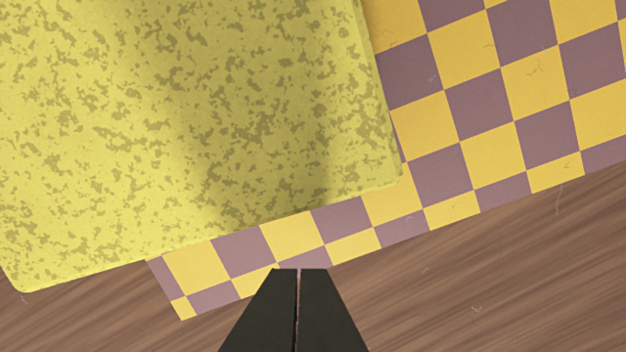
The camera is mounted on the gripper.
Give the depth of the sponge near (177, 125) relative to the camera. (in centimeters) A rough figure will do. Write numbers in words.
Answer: nine centimetres
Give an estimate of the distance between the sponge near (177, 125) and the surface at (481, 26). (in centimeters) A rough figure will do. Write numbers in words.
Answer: eight centimetres
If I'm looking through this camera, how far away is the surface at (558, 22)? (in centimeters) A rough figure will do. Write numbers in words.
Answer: twelve centimetres
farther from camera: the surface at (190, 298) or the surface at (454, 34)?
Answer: the surface at (190, 298)
